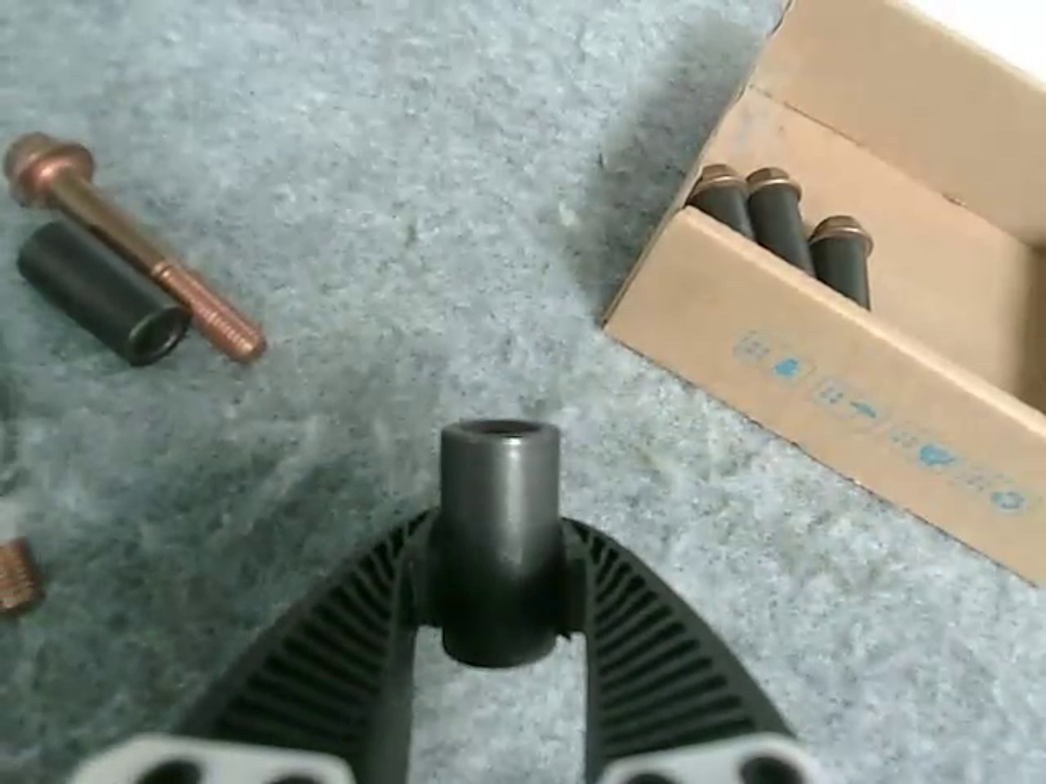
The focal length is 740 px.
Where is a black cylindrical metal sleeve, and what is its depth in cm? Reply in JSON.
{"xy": [62, 260], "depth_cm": 16.2}
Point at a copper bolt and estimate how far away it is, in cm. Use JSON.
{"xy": [20, 579], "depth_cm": 14.0}
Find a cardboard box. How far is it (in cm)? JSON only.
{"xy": [902, 129], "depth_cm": 27.7}
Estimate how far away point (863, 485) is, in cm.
21.1
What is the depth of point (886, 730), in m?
0.178
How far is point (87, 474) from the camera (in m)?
0.156
